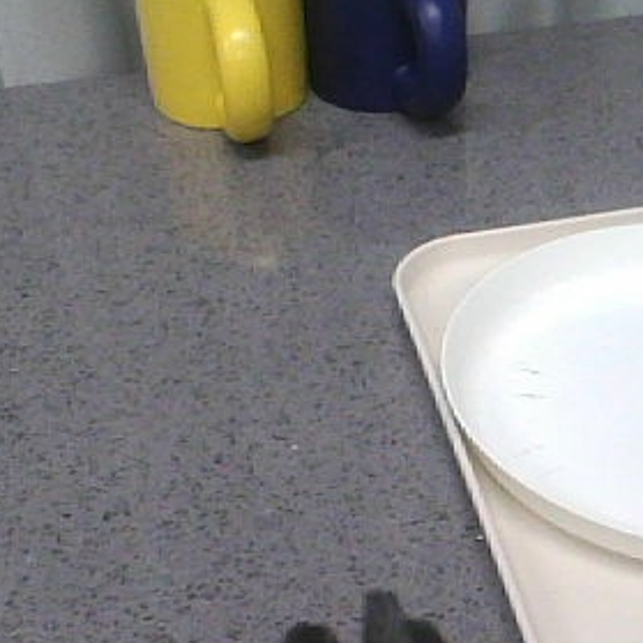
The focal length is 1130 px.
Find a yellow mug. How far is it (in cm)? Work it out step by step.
Pixel: (220, 8)
Edge pixels: (144, 45), (303, 32)
Apparent size = sqrt((303 - 144)**2 + (45 - 32)**2) = 160 px
True size ~ 8.2 cm
Distance from the camera = focal length * true size / apparent size = 1130 * 8.2 / 160 = 57.9 cm
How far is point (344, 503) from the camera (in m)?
0.38
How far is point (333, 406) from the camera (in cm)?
42.1
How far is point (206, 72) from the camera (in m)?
0.57
